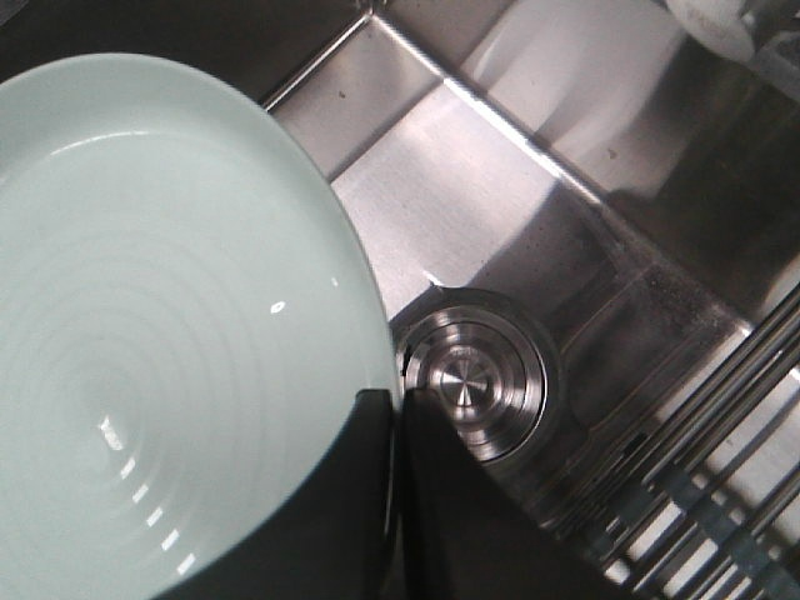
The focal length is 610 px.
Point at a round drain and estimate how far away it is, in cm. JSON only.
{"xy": [476, 353], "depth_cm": 42.3}
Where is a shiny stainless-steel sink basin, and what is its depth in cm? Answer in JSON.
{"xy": [554, 156], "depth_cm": 45.8}
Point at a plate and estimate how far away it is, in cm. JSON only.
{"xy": [195, 331], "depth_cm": 15.7}
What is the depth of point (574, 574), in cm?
6.2
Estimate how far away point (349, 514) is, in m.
0.07
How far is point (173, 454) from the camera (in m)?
0.15
